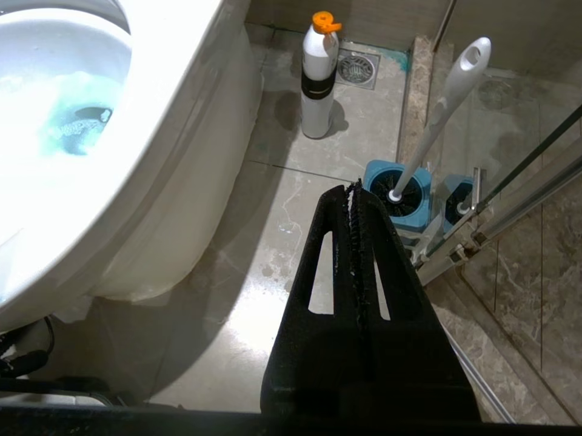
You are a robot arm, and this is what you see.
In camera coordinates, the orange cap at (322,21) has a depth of 57.1 cm.
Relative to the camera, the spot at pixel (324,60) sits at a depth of 61.1 cm.
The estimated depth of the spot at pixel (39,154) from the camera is 52.7 cm.
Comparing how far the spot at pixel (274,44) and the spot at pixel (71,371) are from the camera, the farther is the spot at pixel (274,44).
